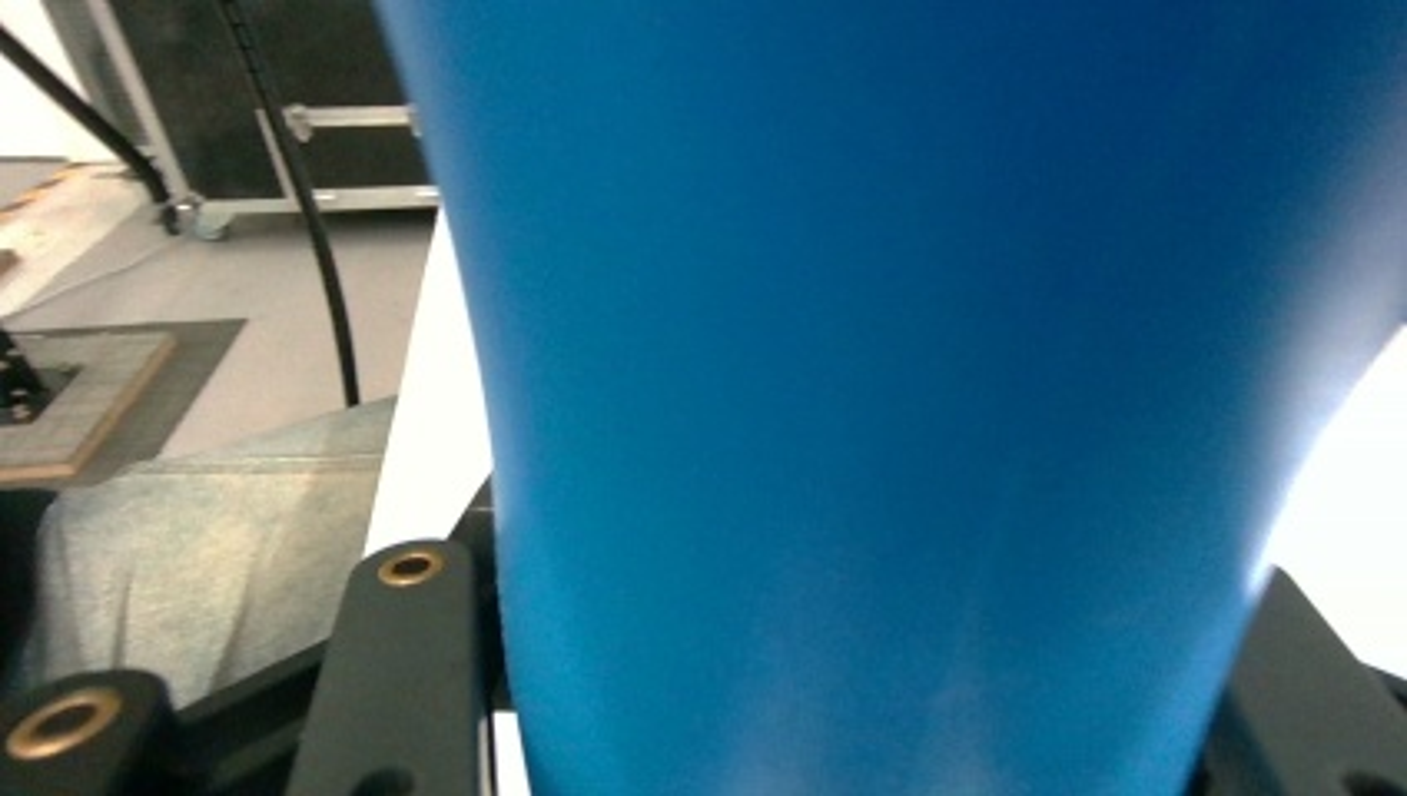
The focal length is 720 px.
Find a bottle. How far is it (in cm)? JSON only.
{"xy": [897, 363], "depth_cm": 4.4}
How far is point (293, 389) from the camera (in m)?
1.490
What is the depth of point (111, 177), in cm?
237.6
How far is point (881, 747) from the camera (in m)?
0.060
